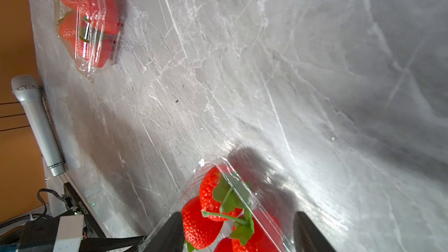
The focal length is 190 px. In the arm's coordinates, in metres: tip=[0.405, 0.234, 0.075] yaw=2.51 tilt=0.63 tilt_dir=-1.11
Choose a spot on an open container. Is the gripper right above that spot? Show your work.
Open container: pixel (189, 186)
Where the gripper would land: (284, 170)
Gap right in the image ≈ -0.108 m
Gap up in the image ≈ -0.048 m
Image right, in the arm's axes = (cos(yaw), sin(yaw)) = (cos(2.51), sin(2.51)) = (-0.807, 0.590)
Image up, in the arm's axes = (-sin(yaw), cos(yaw)) = (-0.590, -0.807)
Move = gap right × image right + gap up × image up = -0.108 × (-0.807, 0.590) + (-0.048) × (-0.590, -0.807) = (0.115, -0.025) m
Goal = tip + move = (0.405, 0.234) + (0.115, -0.025) = (0.520, 0.209) m
Distance to move = √(0.115² + (-0.025)²) = 0.118 m
Lined up (within 0.02 m)? 0.118 ≥ 0.02, so no
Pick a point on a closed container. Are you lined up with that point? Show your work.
Closed container: pixel (86, 66)
Where the gripper would land: (284, 170)
Gap right in the image ≈ -0.232 m
Gap up in the image ≈ 0.075 m
Image right, in the arm's axes = (cos(yaw), sin(yaw)) = (cos(2.51), sin(2.51)) = (-0.807, 0.590)
Image up, in the arm's axes = (-sin(yaw), cos(yaw)) = (-0.590, -0.807)
Move = gap right × image right + gap up × image up = -0.232 × (-0.807, 0.590) + 0.075 × (-0.590, -0.807) = (0.143, -0.197) m
Goal = tip + move = (0.405, 0.234) + (0.143, -0.197) = (0.548, 0.037) m
Distance to move = √(0.143² + (-0.197)²) = 0.243 m
Lined up (within 0.02 m)? 0.243 ≥ 0.02, so no
